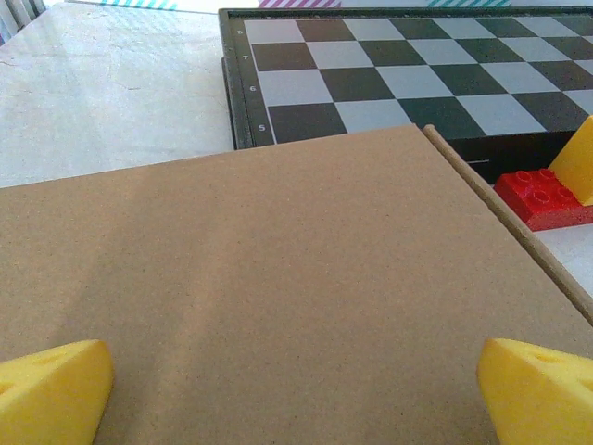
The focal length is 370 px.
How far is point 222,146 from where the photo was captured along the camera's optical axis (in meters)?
0.246

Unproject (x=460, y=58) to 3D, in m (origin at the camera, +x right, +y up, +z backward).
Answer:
(0.124, 0.120, -0.262)

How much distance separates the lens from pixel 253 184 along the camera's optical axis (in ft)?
0.500

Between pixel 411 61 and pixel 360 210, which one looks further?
pixel 411 61

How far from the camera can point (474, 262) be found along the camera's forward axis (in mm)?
130

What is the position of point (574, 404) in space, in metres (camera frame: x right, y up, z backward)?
(0.050, -0.032, -0.064)

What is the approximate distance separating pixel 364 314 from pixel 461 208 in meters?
0.066

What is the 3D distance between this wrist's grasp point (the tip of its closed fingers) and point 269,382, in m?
0.014

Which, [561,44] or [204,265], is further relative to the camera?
[561,44]

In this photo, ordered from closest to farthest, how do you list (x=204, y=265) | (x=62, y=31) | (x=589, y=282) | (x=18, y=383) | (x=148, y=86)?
(x=18, y=383), (x=204, y=265), (x=589, y=282), (x=148, y=86), (x=62, y=31)

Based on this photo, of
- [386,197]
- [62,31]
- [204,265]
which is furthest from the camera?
[62,31]

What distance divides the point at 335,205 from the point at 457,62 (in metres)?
0.186

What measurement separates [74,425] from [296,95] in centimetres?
19.0

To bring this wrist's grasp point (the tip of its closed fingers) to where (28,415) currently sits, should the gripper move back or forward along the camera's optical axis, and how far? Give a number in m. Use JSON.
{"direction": "back", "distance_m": 0.026}

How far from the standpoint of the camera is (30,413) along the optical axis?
6.7cm

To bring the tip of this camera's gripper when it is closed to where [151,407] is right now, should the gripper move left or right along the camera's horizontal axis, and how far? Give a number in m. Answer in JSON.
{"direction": "left", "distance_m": 0.038}

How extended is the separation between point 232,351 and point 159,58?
0.973 ft

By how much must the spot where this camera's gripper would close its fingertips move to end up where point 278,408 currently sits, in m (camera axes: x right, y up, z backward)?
(-0.004, -0.014, -0.004)

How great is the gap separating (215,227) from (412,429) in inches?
3.56

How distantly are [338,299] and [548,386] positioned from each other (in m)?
0.060

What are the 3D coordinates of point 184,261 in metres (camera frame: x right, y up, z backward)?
(-0.037, -0.013, -0.126)

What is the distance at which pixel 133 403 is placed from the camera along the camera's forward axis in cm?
9.7

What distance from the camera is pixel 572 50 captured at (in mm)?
284

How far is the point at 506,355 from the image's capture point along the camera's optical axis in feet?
0.271

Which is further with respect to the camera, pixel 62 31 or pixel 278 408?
pixel 62 31

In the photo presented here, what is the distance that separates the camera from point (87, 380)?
84 millimetres

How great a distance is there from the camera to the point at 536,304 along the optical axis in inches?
4.75
